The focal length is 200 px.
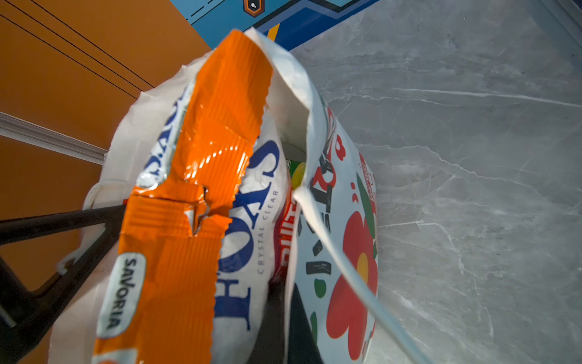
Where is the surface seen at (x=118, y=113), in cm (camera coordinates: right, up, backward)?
(-49.3, 17.3, -60.7)

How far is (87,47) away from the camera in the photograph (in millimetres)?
441

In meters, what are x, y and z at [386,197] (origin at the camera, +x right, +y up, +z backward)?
(0.155, -0.029, -0.309)

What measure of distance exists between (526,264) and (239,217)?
0.336 m

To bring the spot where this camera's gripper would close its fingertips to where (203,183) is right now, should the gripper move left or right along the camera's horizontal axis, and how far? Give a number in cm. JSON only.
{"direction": "left", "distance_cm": 2.6}

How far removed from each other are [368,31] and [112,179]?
1.554ft

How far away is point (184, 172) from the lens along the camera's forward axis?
0.067m

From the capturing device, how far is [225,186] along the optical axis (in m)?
0.073

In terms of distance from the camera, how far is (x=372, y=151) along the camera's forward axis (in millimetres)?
337

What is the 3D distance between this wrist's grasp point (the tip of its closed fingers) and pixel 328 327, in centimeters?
3.7

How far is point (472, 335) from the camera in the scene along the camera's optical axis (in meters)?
0.232

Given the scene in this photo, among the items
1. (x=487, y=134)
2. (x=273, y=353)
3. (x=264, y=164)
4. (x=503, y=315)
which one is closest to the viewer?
(x=273, y=353)

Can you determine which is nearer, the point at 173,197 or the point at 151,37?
the point at 173,197

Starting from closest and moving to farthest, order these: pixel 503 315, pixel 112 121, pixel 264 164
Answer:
pixel 264 164
pixel 503 315
pixel 112 121

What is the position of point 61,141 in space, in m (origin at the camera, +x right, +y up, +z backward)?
(-0.719, 0.105, -0.658)

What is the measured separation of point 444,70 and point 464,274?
281 millimetres

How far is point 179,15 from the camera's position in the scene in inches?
16.15

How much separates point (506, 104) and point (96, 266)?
1.573 ft

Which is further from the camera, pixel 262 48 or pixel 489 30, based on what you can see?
pixel 489 30

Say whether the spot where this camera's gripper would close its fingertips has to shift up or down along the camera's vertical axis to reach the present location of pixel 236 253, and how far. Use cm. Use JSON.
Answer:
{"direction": "up", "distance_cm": 2.4}

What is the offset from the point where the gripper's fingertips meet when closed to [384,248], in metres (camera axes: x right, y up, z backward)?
(0.145, -0.047, -0.197)

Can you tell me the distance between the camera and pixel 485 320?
231 mm

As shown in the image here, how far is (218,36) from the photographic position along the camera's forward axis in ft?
1.494

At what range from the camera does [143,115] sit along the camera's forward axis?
14.6 centimetres

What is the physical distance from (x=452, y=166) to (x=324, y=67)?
289 millimetres

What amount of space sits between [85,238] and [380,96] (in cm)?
41.3
